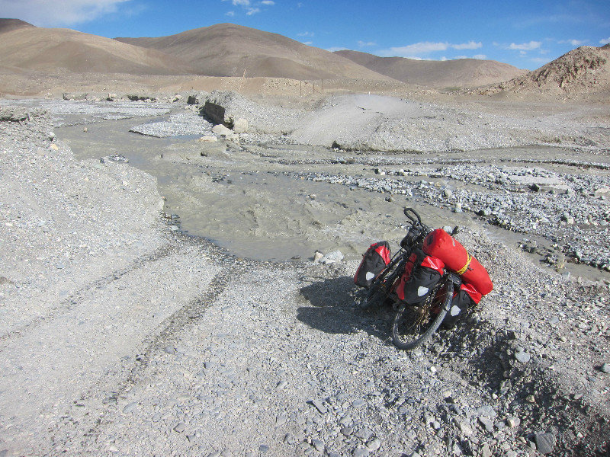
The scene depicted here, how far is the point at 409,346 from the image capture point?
4297 mm

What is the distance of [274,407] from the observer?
3627 mm

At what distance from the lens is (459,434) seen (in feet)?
10.7

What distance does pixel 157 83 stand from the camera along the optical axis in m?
65.9

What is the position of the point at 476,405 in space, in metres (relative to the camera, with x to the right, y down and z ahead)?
(1.40, 1.45, 3.56)

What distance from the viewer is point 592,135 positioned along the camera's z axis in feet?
70.2

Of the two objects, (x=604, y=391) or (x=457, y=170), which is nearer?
(x=604, y=391)

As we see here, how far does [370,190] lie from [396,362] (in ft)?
27.8

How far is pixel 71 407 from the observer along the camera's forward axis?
3.47 metres

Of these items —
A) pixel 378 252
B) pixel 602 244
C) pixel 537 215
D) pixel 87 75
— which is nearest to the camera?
pixel 378 252

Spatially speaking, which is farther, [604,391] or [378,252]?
[378,252]

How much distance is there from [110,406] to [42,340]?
1477 millimetres

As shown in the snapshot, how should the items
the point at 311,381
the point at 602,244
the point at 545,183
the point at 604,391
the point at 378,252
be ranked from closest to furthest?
the point at 604,391, the point at 311,381, the point at 378,252, the point at 602,244, the point at 545,183

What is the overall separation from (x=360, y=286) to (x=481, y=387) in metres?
1.99

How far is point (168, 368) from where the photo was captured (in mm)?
4105

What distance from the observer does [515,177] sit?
13758 millimetres

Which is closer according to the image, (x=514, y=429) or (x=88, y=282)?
(x=514, y=429)

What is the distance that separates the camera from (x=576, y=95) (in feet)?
120

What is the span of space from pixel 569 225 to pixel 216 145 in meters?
13.9

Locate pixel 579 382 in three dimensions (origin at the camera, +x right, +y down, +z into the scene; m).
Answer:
(2.09, 1.17, 3.31)

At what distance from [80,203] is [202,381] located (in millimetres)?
6181

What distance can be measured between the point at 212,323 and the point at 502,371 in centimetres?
306

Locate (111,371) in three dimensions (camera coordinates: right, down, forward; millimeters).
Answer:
(-1786, 1321, 4016)
